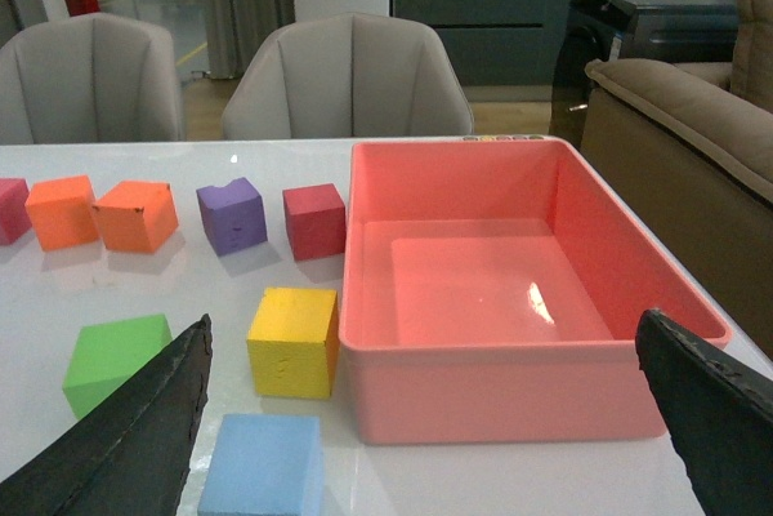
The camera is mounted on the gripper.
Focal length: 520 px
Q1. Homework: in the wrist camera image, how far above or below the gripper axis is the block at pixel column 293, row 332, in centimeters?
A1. 19.8cm down in the wrist view.

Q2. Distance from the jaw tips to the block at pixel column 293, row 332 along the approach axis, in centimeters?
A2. 21.0cm more.

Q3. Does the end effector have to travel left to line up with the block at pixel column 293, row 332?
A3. Yes.

